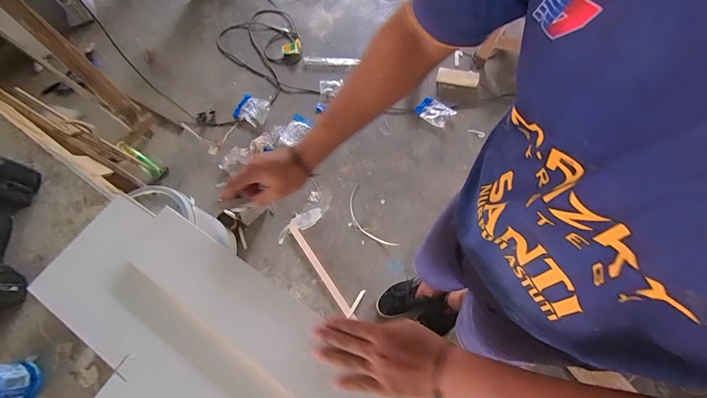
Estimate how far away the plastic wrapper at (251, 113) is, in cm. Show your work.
Endpoints: (237, 104), (267, 117)
Physical size: about 16.1 cm
Size in pixels = sqrt((267 - 237)^2 + (117 - 104)^2) = 33 px
Focal length: about 320 px
Distance from the camera = focal length * physical size / size in pixels = 320 * 16.1 / 33 = 156.1 cm
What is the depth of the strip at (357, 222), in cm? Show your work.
Endpoints: (355, 185), (397, 246)
Physical size: about 31.1 cm
Size in pixels = sqrt((397 - 355)^2 + (246 - 185)^2) = 74 px
Distance from the camera = focal length * physical size / size in pixels = 320 * 31.1 / 74 = 134.5 cm
